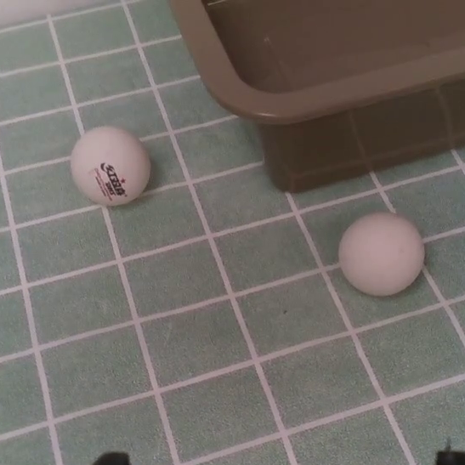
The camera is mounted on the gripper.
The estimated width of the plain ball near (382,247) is 3.9 cm.
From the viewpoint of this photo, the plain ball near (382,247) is 34.9 cm away.
